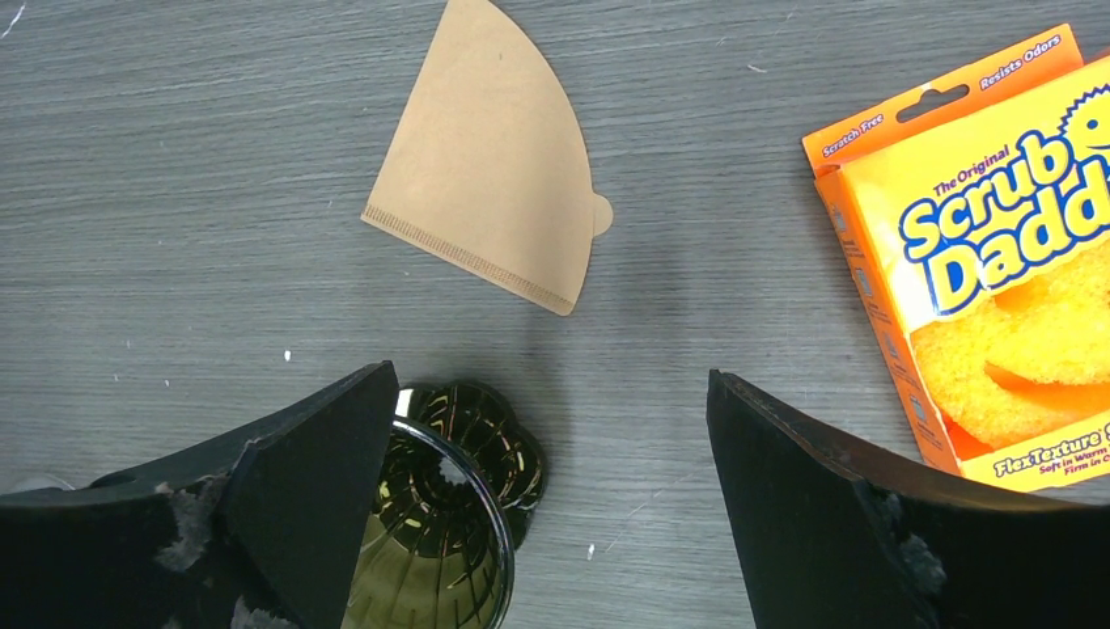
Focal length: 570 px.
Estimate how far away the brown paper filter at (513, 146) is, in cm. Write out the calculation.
Actual span ≈ 10.0 cm
Endpoints: (460, 266), (549, 68)
Apparent span = √((549 - 460)² + (266 - 68)²) = 217 px
Depth = focal length · actual span / apparent span = 570 · 10.0 / 217 = 26.3 cm
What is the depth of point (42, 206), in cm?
32.0
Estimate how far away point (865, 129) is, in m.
0.23
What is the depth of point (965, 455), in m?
0.20
